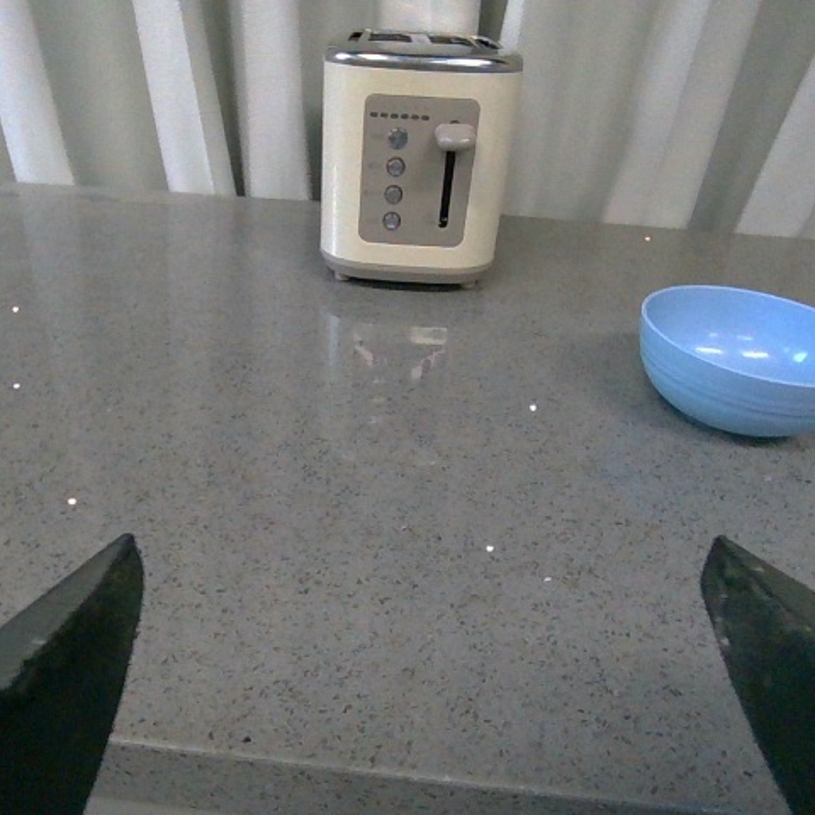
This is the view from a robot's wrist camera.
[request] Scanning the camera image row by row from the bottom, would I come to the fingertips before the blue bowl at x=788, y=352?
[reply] yes
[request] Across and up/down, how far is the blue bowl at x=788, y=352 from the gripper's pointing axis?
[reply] right 28.2 cm; down 11.6 cm
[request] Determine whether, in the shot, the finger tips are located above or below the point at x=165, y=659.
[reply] above
